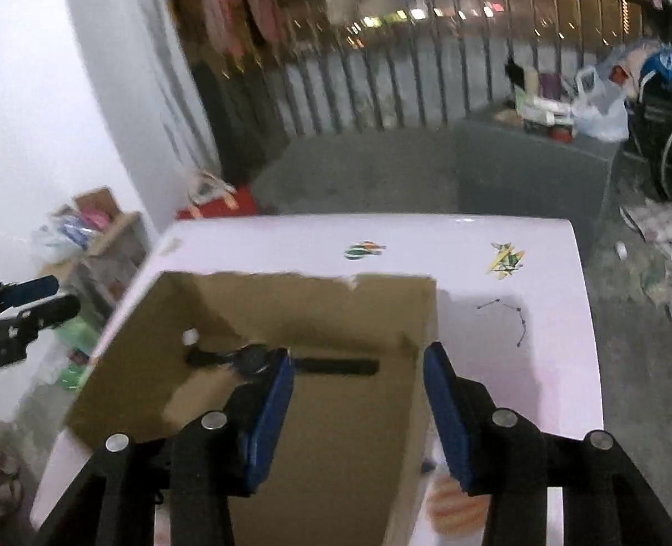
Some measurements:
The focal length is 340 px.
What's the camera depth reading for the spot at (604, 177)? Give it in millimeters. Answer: 702
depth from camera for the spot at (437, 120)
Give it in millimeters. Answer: 2034
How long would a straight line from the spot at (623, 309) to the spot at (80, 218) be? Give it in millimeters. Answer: 2030
